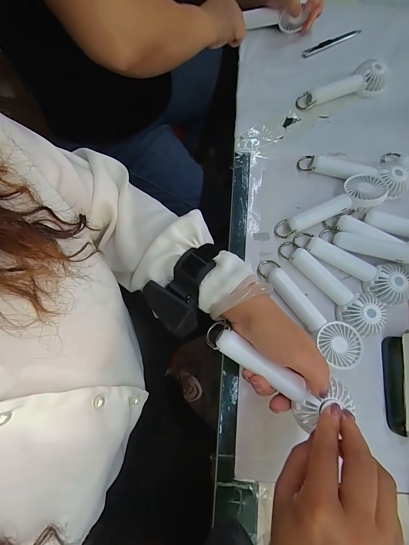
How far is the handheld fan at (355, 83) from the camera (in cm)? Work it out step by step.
Edges: (298, 109), (386, 65)
True size parallel to the image plane ≈ 16.8 cm
Apparent size = √((386 − 298)² + (109 − 65)²) = 98 px
Focal length ≈ 260 px
Distance = focal length × true size / apparent size = 260 × 16.8 / 98 = 44.6 cm
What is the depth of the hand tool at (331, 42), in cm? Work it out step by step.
Edges: (301, 56), (360, 30)
True size parallel to the image plane ≈ 12.1 cm
Apparent size = √((360 − 301)² + (56 − 30)²) = 64 px
Distance = focal length × true size / apparent size = 260 × 12.1 / 64 = 49.2 cm
